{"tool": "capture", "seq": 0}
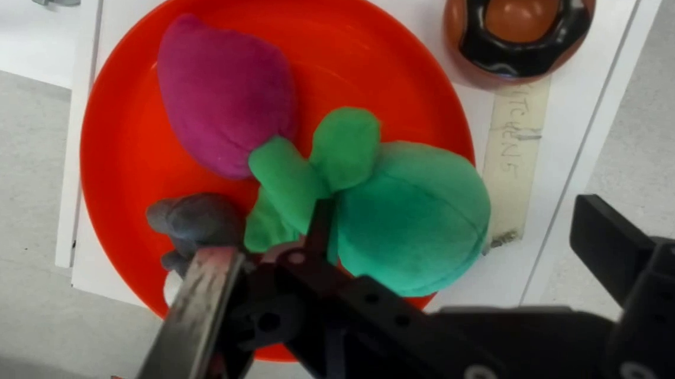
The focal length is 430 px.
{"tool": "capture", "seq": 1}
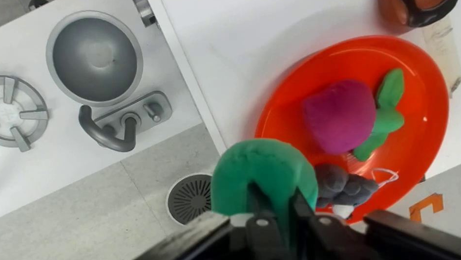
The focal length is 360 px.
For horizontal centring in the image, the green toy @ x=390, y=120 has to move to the left.
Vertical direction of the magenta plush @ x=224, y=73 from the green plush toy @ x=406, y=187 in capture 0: up
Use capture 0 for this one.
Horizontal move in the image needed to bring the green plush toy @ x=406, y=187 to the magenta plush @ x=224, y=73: left.
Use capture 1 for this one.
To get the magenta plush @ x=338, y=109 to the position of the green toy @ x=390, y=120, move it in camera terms 5.8 centimetres to the right, 0.4 centimetres down and 3.5 centimetres forward.
